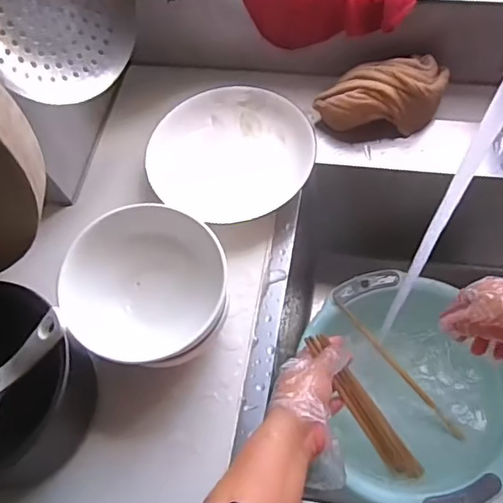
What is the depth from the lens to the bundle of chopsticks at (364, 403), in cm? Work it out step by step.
Opposite edges: (310, 337), (413, 479)
Real size across the line of sight ≈ 19.6 cm
Apparent size = √((413 - 310)² + (479 - 337)²) = 175 px
Focal length ≈ 520 px
Distance = focal length × real size / apparent size = 520 × 19.6 / 175 = 58.2 cm
